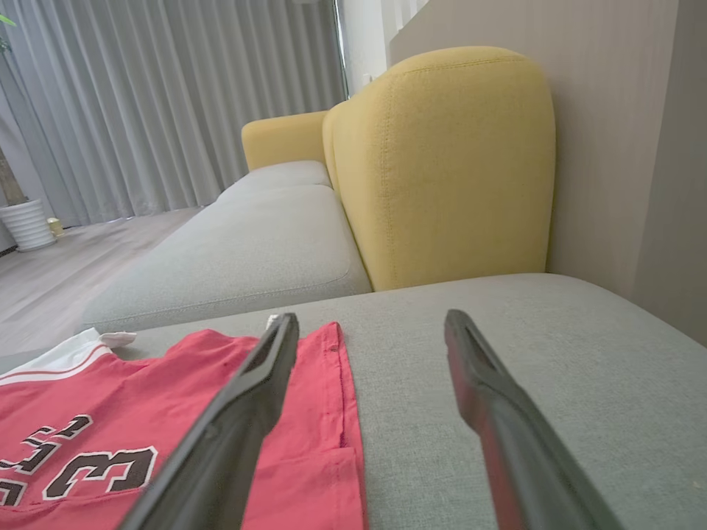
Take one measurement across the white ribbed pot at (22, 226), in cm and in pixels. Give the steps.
Physical size ≈ 28.9 cm
Opposite edges: (9, 232), (45, 218)
Apparent size = √((45 - 9)² + (232 - 218)²) = 39 px
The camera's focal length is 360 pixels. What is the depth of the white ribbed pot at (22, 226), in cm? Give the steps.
Depth = focal length · physical size / apparent size = 360 · 28.9 / 39 = 266.8 cm
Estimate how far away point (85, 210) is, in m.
3.548
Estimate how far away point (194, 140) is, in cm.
343.6
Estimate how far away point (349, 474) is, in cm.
23.2
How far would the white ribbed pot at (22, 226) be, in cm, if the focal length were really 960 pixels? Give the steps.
Depth = focal length · physical size / apparent size = 960 · 28.9 / 39 = 711.4 cm
